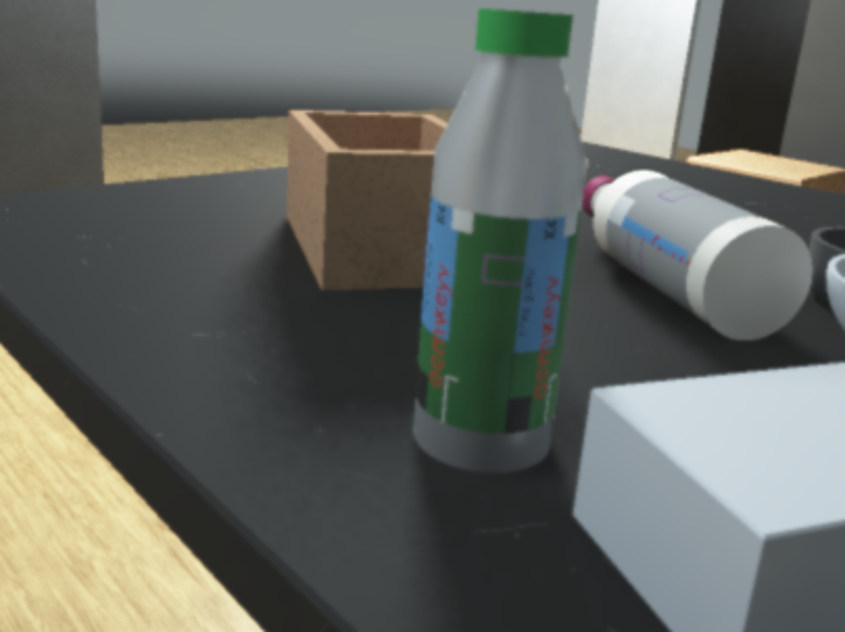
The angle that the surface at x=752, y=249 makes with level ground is 90 deg.
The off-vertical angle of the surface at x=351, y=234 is 0 deg.
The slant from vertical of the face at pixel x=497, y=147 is 22 deg.
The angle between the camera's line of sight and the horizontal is 22 deg.
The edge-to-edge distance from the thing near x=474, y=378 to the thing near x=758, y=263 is 12.9 cm.
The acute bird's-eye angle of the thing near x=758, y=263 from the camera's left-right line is 77 deg.
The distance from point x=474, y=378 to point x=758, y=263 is 20.1 cm.
